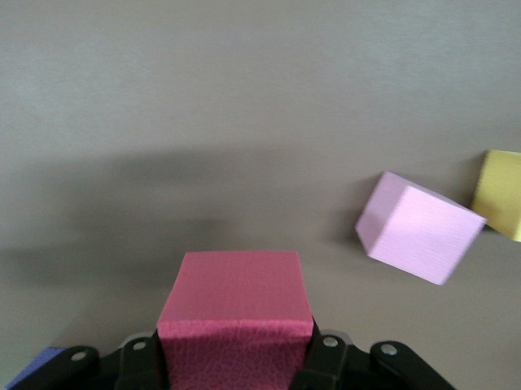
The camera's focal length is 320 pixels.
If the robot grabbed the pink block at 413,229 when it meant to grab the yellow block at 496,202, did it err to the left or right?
left
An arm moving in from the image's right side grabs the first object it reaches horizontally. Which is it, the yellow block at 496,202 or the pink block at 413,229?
the yellow block
